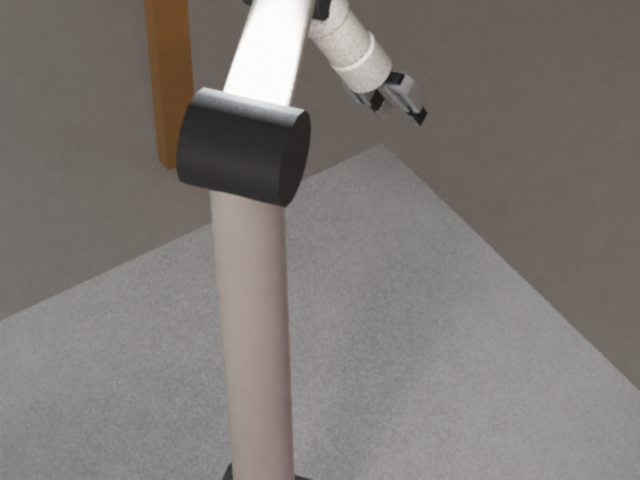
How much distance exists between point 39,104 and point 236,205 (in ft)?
7.513

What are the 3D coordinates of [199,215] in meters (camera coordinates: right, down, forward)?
(-0.239, -0.049, 3.370)

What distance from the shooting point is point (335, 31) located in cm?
183.8

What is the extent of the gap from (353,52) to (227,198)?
20.50 inches

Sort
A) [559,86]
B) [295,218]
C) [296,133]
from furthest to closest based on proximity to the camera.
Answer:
[559,86] > [295,218] > [296,133]

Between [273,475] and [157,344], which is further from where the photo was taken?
[157,344]

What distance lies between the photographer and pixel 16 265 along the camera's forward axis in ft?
10.745

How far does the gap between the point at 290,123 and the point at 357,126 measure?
7.273 feet

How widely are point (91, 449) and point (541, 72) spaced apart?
6.215 feet

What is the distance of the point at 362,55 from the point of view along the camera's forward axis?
6.150ft

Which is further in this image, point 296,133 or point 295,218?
point 295,218

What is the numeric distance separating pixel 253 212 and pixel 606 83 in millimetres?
2372

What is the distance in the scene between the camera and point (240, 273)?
4.763ft

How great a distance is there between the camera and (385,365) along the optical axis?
2.143m

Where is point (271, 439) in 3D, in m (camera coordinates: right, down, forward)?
(-0.047, 0.192, 1.630)

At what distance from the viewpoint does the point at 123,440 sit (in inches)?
81.13

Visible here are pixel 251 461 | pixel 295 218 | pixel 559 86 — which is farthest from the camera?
pixel 559 86

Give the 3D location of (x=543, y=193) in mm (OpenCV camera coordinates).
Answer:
(450, -94, 3413)

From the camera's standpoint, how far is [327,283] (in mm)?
2242

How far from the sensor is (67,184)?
3.432m

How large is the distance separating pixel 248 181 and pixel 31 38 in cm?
250.9

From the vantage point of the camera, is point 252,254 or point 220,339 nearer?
point 252,254

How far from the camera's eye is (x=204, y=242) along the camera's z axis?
7.528 feet
